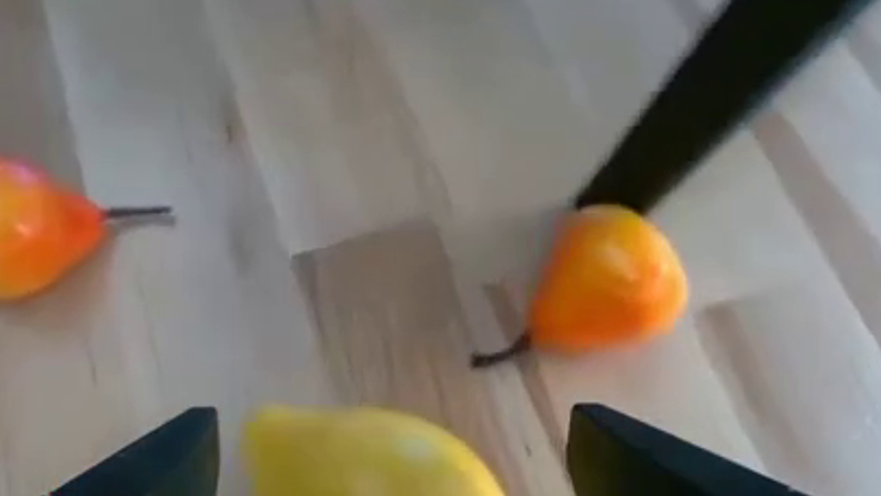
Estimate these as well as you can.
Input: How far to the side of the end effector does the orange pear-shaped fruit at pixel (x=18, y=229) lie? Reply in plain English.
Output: My estimate is 8.0 cm to the left.
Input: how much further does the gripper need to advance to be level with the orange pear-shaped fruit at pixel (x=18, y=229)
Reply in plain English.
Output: 5.2 cm along the approach axis.
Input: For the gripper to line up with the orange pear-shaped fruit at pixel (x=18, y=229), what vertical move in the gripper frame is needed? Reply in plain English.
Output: Move 1.9 cm up.
